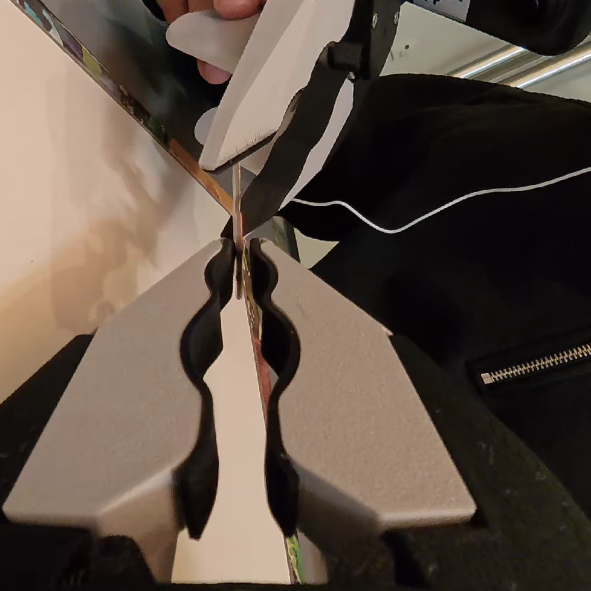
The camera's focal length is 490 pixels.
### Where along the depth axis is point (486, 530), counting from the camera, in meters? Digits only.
0.066

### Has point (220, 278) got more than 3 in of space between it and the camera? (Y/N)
Y

